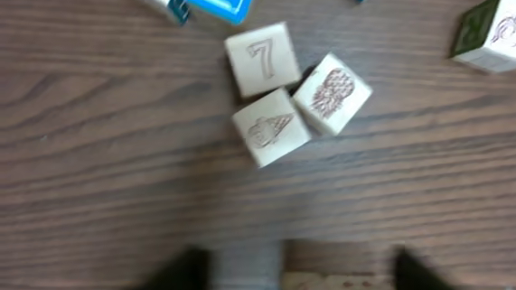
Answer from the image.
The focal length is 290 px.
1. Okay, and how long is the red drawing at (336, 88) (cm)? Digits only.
2.4
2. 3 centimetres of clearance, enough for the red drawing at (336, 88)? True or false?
True.
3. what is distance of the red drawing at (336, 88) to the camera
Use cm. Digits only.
14.8
